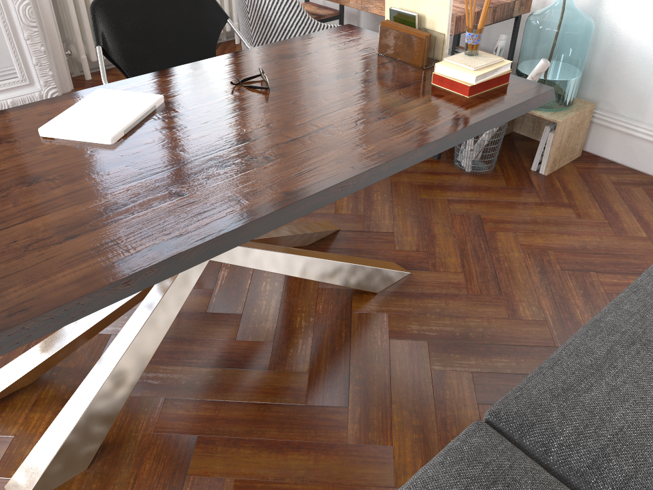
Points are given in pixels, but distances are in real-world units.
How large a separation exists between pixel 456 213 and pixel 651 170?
115 centimetres

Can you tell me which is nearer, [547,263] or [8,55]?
[547,263]

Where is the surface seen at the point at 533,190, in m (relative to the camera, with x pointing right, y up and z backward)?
(1.02, 0.27, -2.93)

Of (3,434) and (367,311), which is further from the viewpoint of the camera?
(367,311)

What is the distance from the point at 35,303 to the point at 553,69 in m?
2.57

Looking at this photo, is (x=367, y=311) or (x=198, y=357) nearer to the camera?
(x=198, y=357)

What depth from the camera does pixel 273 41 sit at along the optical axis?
9.91ft

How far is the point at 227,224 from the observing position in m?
1.30

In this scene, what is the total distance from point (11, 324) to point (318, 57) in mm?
1545

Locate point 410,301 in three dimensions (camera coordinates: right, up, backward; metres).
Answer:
(0.32, -0.21, -2.24)

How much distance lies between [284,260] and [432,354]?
1.98ft

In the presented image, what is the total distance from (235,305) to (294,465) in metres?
0.73

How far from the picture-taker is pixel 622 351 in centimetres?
150

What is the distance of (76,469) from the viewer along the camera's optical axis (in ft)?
5.35

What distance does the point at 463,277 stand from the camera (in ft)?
7.76

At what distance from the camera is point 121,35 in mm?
2533

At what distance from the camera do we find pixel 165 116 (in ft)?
5.81

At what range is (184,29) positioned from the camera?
8.88 feet

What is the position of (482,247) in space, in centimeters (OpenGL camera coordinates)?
(67, -1, -253)

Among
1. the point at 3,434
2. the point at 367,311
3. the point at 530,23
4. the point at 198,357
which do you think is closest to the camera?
the point at 3,434

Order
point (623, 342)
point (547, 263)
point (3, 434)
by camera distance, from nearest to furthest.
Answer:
point (623, 342) < point (3, 434) < point (547, 263)

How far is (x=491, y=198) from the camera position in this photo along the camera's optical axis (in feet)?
9.38

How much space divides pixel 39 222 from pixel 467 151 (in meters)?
2.19
